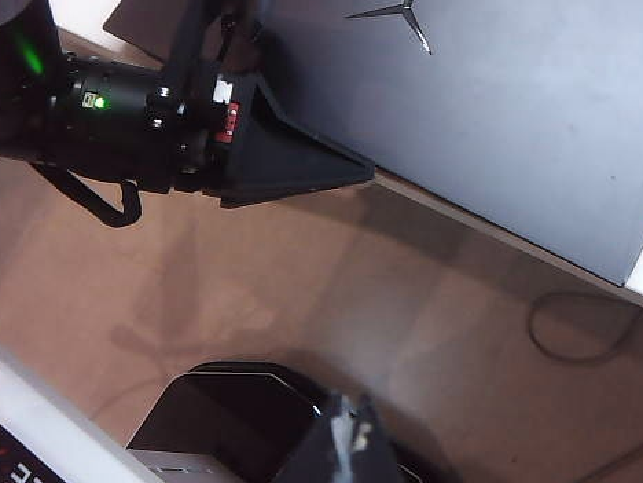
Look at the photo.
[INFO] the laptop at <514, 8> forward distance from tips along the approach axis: 30.3 cm
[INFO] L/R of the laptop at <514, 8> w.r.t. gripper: right
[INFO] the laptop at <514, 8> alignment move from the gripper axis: 6.8 cm to the right, 4.1 cm down
